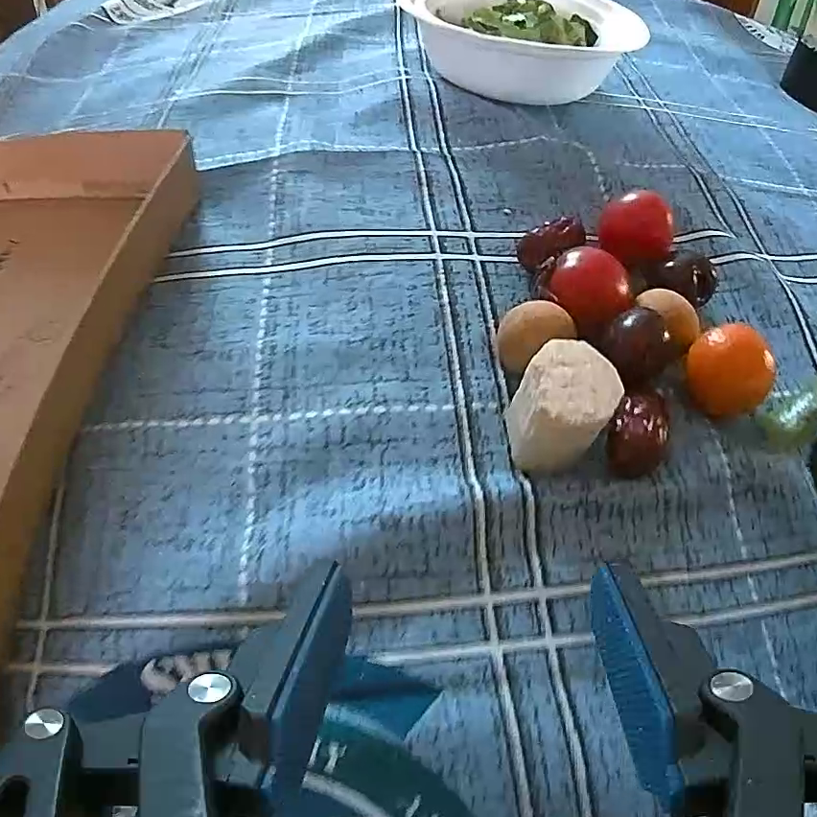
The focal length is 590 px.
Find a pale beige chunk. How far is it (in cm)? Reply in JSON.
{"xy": [562, 404], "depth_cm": 16.7}
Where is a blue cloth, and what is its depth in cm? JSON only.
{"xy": [327, 330], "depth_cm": 21.0}
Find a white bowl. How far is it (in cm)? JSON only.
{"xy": [521, 61], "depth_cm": 26.9}
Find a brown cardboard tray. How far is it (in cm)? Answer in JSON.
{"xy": [49, 330], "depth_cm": 19.4}
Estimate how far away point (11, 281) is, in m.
0.205
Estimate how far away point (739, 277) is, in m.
0.244
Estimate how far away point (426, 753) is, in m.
0.138
